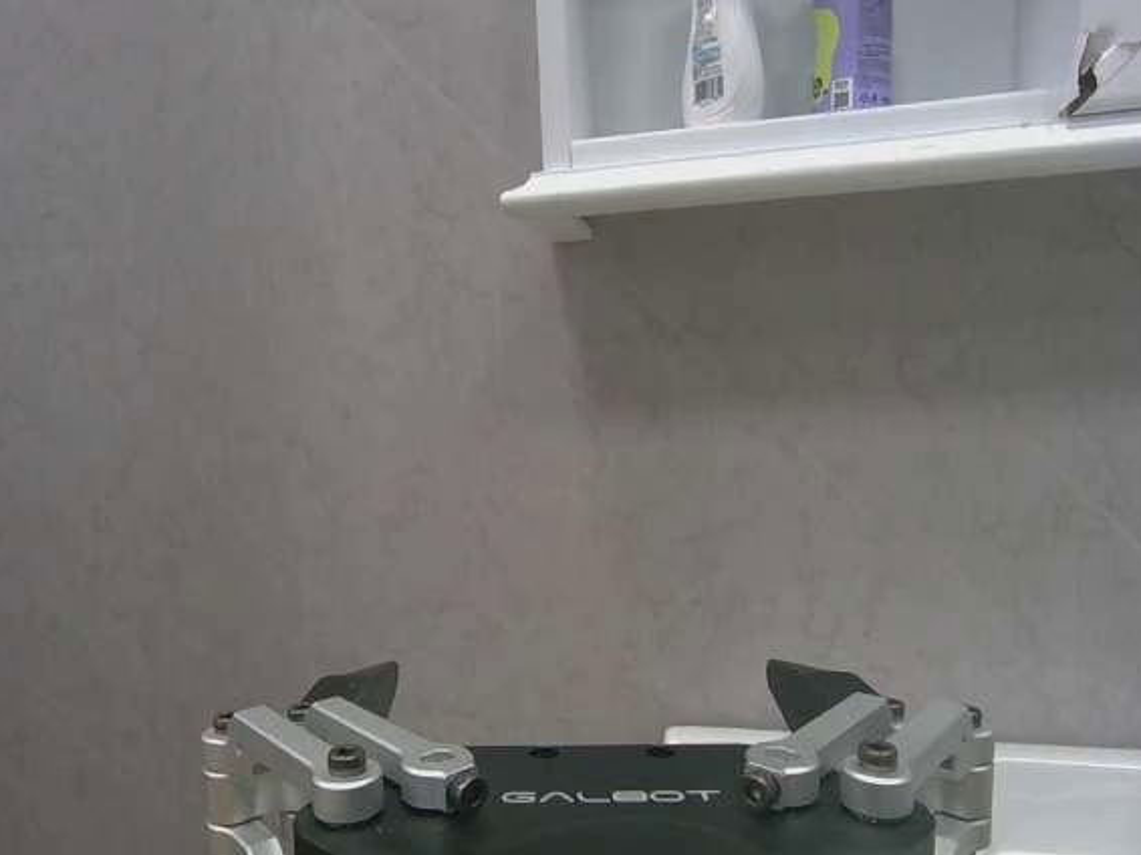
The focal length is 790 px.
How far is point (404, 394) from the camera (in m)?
0.620
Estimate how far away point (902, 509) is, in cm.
54.7
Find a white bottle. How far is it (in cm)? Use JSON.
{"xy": [726, 61], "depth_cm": 44.5}
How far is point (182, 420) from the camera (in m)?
0.668
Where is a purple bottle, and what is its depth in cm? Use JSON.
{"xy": [869, 45], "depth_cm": 45.2}
